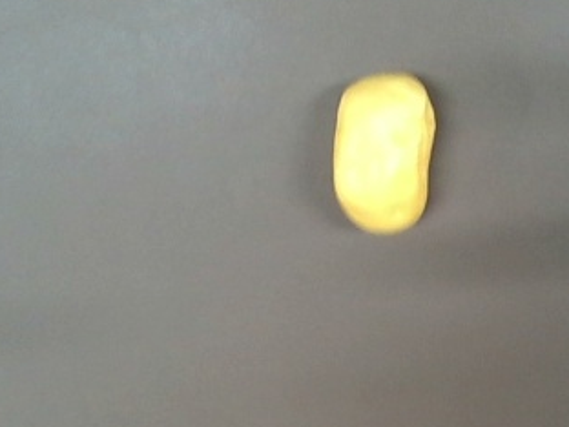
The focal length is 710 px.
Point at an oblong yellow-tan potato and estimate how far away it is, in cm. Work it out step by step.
Position in the image: (383, 134)
Edge pixels: (374, 232), (391, 73)
Span in the image = √((391 - 374)² + (232 - 73)²) = 160 px
Real span ≈ 9.2 cm
Distance from the camera = focal length · real span / span in the image = 710 · 9.2 / 160 = 40.8 cm
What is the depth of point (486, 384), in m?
0.493
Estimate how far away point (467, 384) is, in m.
0.493
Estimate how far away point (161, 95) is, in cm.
43.2
